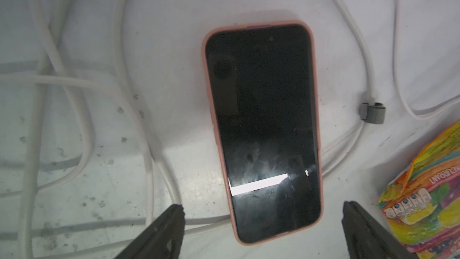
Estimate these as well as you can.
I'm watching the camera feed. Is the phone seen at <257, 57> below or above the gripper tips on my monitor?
above

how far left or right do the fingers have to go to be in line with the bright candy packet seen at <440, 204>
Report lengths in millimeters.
right: 165 mm

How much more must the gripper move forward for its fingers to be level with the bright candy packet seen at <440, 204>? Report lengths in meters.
0.045 m

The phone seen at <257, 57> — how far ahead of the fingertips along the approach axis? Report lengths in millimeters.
55 mm

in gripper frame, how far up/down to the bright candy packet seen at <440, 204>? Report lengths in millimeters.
down: 58 mm

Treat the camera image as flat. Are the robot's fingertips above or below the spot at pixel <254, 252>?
above

